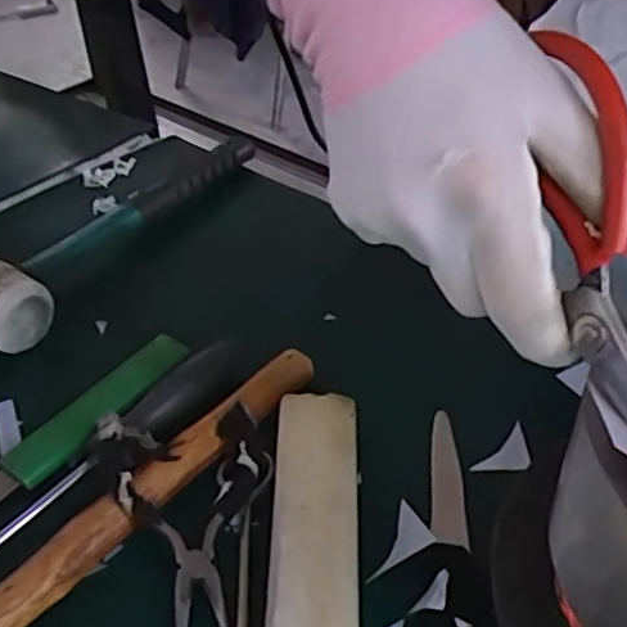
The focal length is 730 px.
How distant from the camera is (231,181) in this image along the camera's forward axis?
0.596m

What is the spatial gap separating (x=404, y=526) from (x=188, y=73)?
85.14 inches

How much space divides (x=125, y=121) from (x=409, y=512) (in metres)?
0.870

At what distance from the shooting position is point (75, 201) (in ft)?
1.890

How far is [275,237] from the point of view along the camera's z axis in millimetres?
613

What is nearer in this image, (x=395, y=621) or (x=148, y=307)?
(x=395, y=621)

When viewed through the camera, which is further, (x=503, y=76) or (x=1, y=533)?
(x=1, y=533)

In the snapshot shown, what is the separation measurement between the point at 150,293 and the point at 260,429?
0.205 m

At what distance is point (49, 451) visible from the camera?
0.370m

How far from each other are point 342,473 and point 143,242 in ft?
0.879

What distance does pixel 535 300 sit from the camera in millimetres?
222

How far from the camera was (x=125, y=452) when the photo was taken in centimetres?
34.8

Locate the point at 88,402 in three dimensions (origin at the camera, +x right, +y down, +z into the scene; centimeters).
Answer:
(-12.2, 4.8, 39.2)

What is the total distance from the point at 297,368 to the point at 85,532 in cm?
14.3

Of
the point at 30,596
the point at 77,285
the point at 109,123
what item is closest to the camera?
the point at 30,596

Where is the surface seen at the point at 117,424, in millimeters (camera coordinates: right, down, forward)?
(-95, 54, 352)

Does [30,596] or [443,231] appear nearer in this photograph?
[443,231]

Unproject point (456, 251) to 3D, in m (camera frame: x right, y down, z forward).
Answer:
(0.045, -0.019, 0.229)

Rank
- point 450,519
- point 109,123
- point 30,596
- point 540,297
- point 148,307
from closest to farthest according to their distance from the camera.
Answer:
1. point 540,297
2. point 30,596
3. point 450,519
4. point 148,307
5. point 109,123

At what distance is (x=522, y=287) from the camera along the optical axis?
0.723 ft

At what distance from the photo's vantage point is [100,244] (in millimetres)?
499

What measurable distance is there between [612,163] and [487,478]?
18.9 cm

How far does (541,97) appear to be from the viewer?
0.228m
